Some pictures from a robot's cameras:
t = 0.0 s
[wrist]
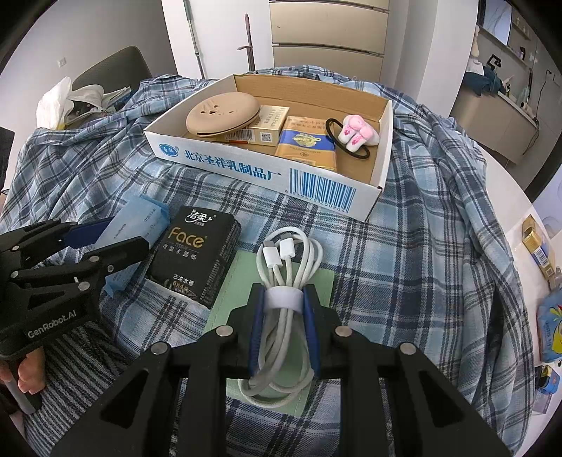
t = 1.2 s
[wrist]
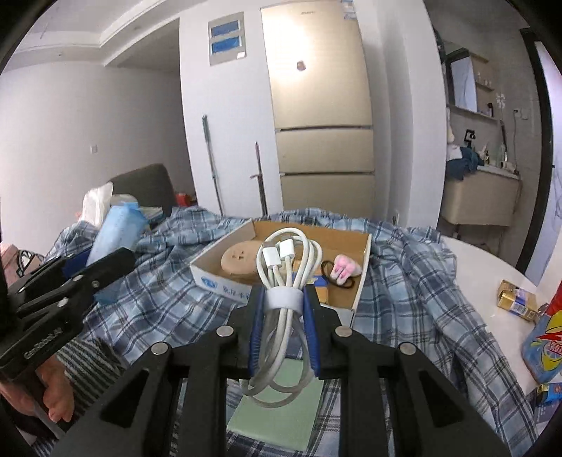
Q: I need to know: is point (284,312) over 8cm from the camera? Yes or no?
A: Yes.
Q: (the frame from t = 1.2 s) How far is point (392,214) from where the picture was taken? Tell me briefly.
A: The photo places point (392,214) at a depth of 149.1cm.
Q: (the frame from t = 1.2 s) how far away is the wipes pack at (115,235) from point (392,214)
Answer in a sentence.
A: The 3D distance between point (392,214) and the wipes pack at (115,235) comes to 168.9cm.
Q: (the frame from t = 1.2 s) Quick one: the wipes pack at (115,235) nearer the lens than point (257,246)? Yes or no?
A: Yes.
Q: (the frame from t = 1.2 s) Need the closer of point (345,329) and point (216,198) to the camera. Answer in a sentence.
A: When point (345,329) and point (216,198) are compared by distance to the camera, the closer is point (345,329).
